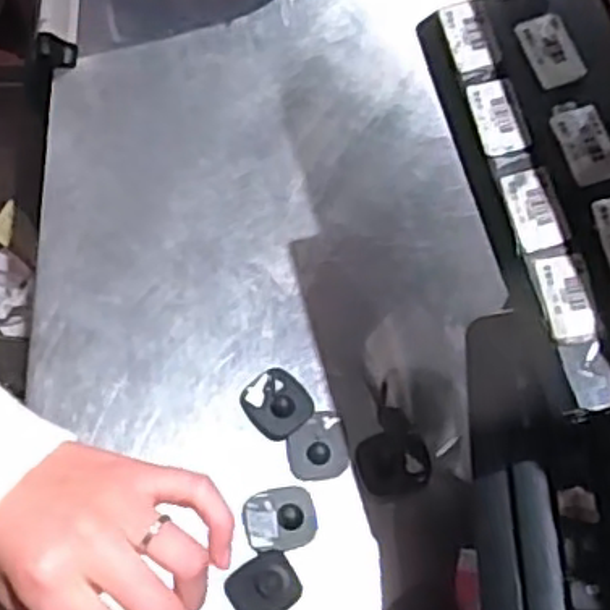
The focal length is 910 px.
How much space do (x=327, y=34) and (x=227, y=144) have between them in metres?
0.128

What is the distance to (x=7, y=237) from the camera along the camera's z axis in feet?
4.103

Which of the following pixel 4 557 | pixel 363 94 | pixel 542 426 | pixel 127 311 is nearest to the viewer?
pixel 4 557

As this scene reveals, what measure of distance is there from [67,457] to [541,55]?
0.892 feet

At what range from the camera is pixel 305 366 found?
2.071 feet

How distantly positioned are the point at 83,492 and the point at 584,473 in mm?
223

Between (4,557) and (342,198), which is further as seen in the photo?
(342,198)

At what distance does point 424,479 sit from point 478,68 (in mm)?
287

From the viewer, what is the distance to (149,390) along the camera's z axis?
62.3 cm

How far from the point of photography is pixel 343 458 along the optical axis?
23.74 inches

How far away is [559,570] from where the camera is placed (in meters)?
0.403

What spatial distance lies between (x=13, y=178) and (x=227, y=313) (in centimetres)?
65.8

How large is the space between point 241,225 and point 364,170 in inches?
4.00

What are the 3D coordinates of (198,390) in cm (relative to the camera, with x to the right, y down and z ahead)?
(-7.4, 6.0, 62.4)

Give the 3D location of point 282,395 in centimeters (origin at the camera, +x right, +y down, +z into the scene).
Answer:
(-1.5, 6.1, 61.1)

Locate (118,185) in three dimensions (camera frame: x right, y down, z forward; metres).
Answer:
(-0.142, -0.091, 0.688)

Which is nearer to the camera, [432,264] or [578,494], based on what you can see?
[578,494]

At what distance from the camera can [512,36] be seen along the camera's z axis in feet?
1.386

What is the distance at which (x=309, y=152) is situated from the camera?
0.696m

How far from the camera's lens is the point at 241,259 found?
2.167ft

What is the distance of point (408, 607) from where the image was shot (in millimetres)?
572

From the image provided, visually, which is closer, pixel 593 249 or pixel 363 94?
pixel 593 249

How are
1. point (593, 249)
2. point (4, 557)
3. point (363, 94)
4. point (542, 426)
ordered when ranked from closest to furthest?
point (4, 557)
point (593, 249)
point (542, 426)
point (363, 94)
